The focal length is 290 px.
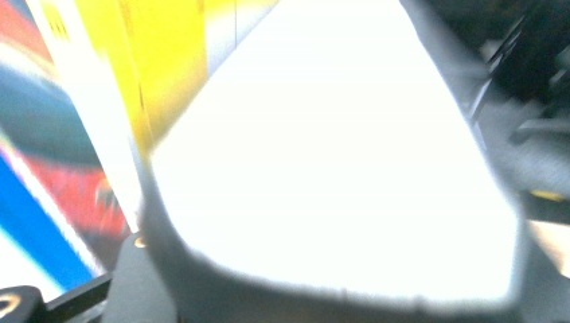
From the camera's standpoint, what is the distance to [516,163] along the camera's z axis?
1.369 metres

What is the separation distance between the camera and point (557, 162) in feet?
4.525

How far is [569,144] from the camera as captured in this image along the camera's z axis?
1.467m

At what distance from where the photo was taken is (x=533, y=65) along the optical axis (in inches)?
55.69

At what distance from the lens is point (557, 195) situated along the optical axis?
121.5cm

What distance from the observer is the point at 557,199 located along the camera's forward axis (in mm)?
1164

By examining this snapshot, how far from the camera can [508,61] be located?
1.385 meters

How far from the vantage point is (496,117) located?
1.676 meters

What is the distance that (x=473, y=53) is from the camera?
4.428 ft
